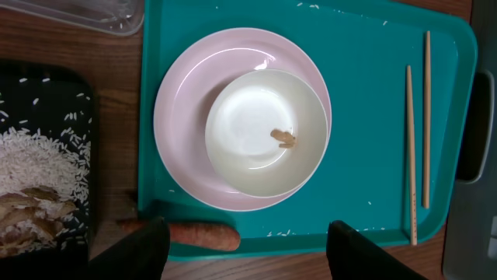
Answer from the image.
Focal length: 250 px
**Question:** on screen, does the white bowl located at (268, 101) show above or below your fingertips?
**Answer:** above

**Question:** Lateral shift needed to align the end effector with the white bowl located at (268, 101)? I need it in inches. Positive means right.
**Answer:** 0.8

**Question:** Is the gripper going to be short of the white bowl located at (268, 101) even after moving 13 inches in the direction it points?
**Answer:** no

